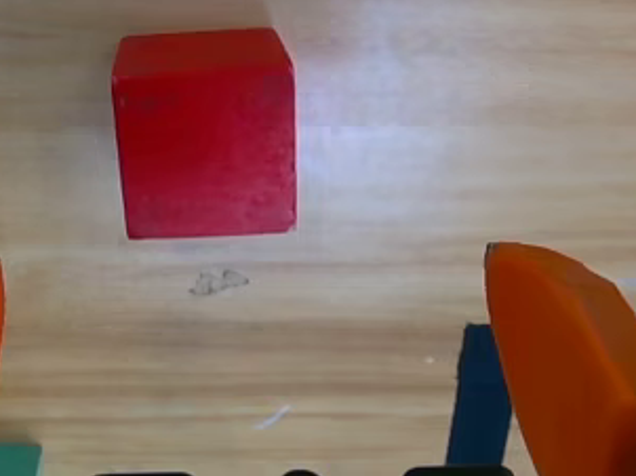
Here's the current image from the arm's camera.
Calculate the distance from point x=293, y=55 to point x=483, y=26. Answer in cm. approx 5.0 cm
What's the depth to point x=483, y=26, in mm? Around 225 mm.
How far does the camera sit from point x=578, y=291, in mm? Around 122 mm.
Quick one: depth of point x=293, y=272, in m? It's about 0.247 m away.
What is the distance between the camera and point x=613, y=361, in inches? Point x=613, y=361 sits about 4.3 in away.
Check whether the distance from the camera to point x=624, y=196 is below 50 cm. yes
